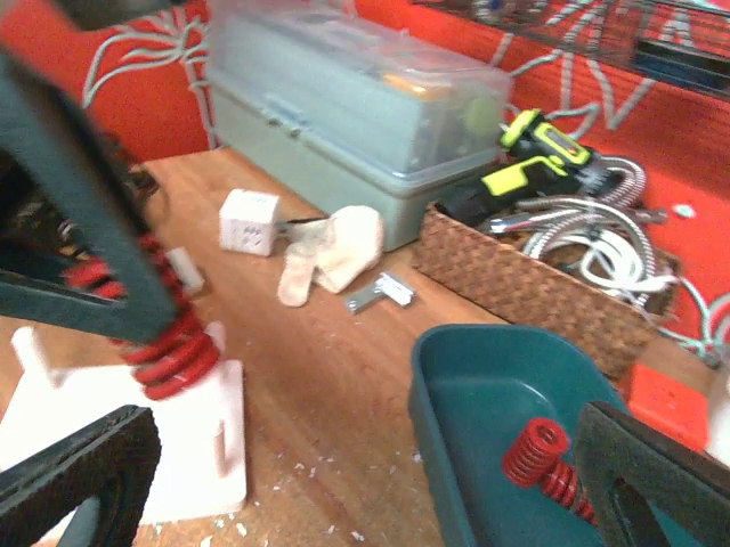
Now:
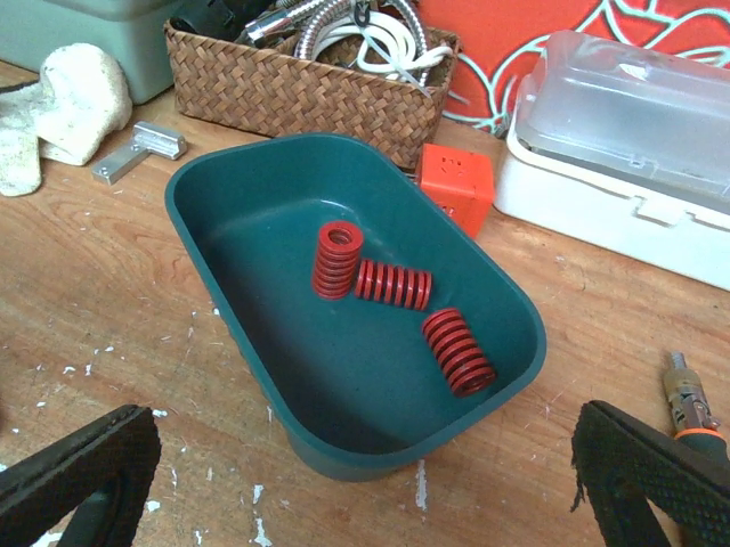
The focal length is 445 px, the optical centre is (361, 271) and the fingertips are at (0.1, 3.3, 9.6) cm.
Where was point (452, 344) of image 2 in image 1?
out of view
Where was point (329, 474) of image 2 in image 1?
out of view
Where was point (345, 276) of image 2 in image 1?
[537, 470]
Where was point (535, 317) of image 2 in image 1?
out of view
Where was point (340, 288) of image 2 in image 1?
[528, 479]
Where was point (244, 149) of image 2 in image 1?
[480, 327]
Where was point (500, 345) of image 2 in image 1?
out of view
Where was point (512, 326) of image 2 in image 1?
out of view
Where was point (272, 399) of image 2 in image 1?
out of view
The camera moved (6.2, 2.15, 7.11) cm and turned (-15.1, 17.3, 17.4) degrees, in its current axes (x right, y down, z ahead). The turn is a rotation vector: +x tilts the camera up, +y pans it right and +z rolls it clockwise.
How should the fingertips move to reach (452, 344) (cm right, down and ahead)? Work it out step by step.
In image 1: out of view, so can't triangulate
Depth ≈ 28.1 cm
Right of the camera = (x − centre x) × depth ÷ focal length = (452 − 361) × 28.1 ÷ 445 = 5.7 cm
Down from the camera = (y − centre y) × depth ÷ focal length = (344 − 271) × 28.1 ÷ 445 = 4.6 cm
From the fingertips = (right, down, depth) − fingertips = (5.7, 4.6, 28.1) − (0.1, 3.3, 9.6) = (5.6, 1.3, 18.5) cm
If I closed now, would that point be between the fingertips? no
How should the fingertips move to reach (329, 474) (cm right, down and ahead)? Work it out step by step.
In image 1: out of view, so can't triangulate
Depth ≈ 22.9 cm
Right of the camera ≈ -1.7 cm
Down from the camera ≈ 10.6 cm
From the fingertips = (right, down, depth) − fingertips = (-1.7, 10.6, 22.9) − (0.1, 3.3, 9.6) = (-1.8, 7.3, 13.3) cm
If I closed now, would that point be between the fingertips? no
